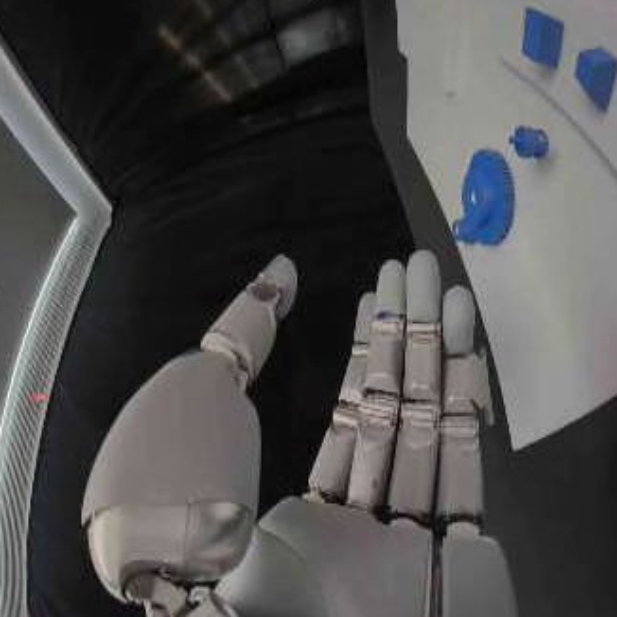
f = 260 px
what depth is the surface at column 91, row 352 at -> 102 centimeters
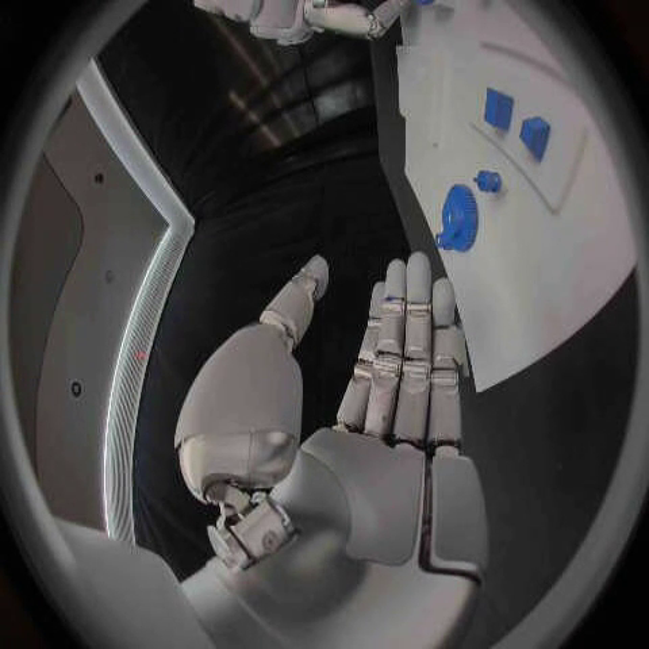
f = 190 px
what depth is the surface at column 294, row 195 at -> 108 centimeters
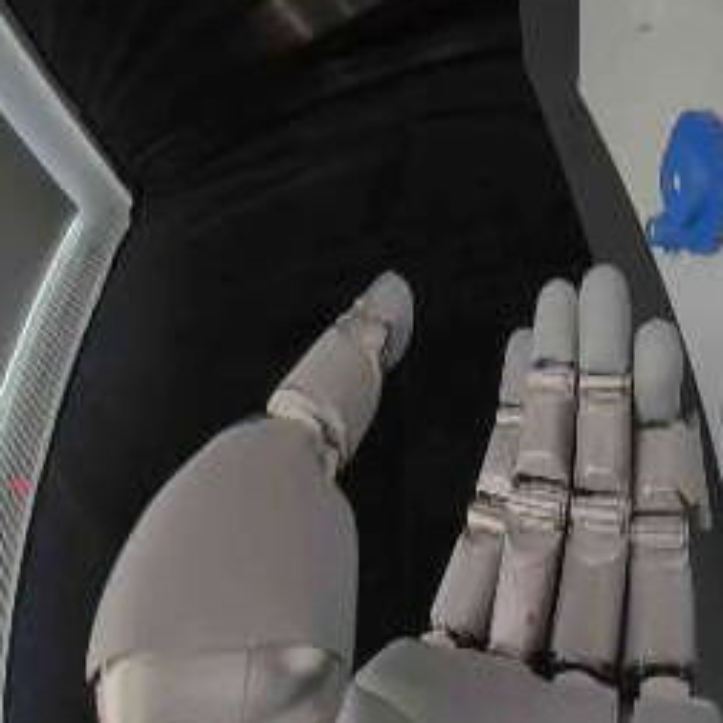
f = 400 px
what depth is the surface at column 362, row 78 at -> 122 centimeters
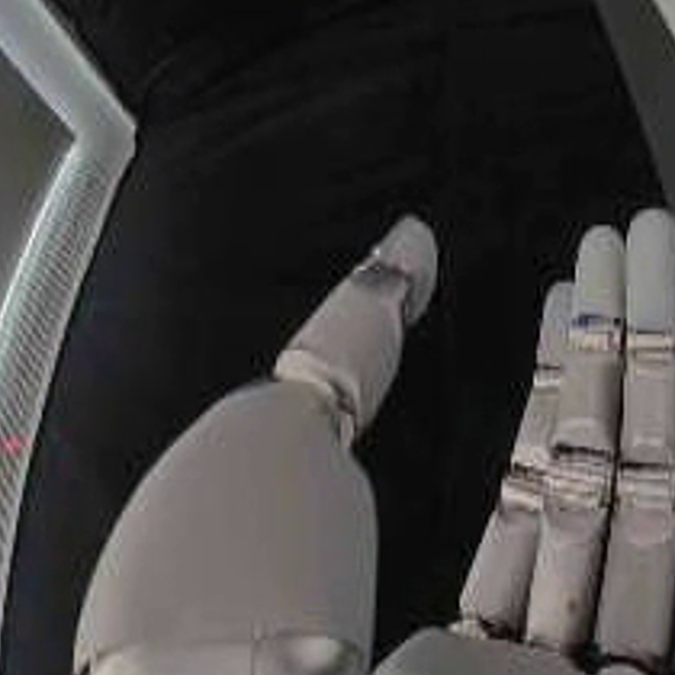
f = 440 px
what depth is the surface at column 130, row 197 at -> 158 centimeters
